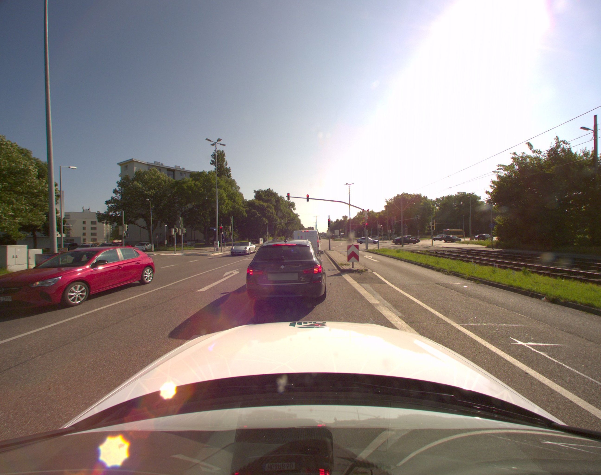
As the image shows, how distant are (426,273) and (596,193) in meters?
21.4

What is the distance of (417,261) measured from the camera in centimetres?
1245

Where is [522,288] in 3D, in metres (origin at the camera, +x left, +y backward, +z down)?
(-5.96, -6.16, 1.41)

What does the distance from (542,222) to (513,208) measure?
3.81 meters

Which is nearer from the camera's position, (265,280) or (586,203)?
(265,280)

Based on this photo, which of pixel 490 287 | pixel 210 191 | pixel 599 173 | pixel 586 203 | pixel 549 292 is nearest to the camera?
pixel 549 292

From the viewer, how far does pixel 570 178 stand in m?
18.9

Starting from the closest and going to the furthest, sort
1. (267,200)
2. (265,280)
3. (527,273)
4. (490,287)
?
(265,280)
(490,287)
(527,273)
(267,200)

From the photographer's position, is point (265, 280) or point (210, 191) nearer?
point (265, 280)

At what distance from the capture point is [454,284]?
712 cm

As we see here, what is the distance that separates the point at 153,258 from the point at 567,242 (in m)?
33.1

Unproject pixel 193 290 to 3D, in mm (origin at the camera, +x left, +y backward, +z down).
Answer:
(3393, -6863, 1643)

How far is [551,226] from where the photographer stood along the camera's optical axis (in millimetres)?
21584

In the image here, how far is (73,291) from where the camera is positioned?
5889mm

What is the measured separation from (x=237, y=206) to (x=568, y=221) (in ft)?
192

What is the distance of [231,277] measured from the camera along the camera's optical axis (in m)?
8.91

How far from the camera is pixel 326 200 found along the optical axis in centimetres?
2693

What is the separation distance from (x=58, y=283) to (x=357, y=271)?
931cm

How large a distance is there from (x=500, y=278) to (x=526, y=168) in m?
24.2

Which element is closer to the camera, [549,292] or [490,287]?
[549,292]

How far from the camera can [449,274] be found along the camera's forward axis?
905 centimetres

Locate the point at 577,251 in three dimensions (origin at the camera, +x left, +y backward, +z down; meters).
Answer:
(-22.41, -18.51, 1.25)

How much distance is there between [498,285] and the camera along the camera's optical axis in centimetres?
691
